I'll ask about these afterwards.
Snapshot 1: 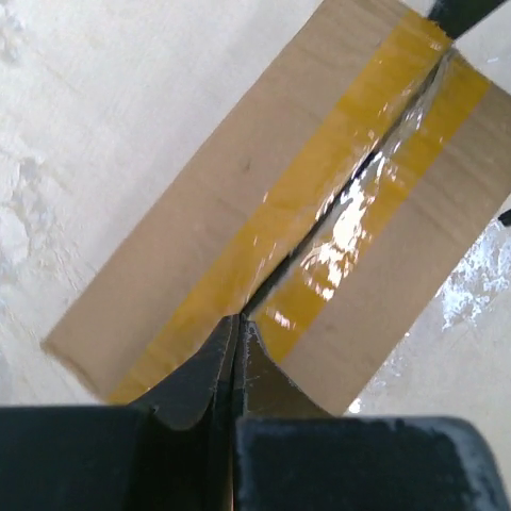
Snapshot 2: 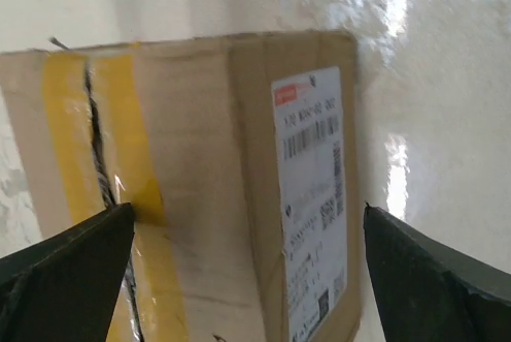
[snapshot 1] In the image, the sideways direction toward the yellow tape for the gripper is right.
